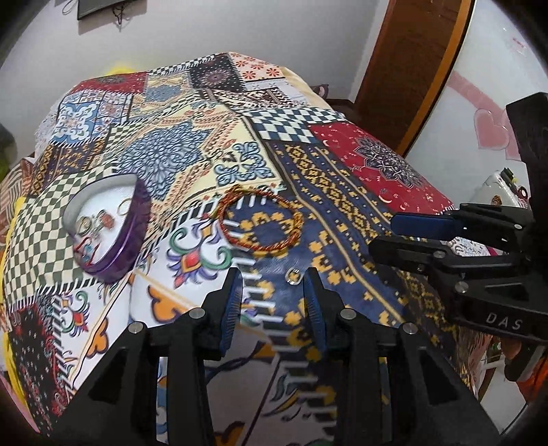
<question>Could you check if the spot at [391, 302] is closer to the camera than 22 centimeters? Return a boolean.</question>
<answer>true</answer>
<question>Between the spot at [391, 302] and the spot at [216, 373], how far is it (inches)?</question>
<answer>approx. 4.3 inches</answer>
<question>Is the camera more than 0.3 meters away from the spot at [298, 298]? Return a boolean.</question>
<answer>false</answer>
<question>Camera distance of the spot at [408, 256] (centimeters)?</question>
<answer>approx. 10.0 centimeters</answer>
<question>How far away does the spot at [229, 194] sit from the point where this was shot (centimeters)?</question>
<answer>approx. 15.8 centimeters</answer>
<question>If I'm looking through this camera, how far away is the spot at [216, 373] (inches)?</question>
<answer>approx. 3.4 inches</answer>
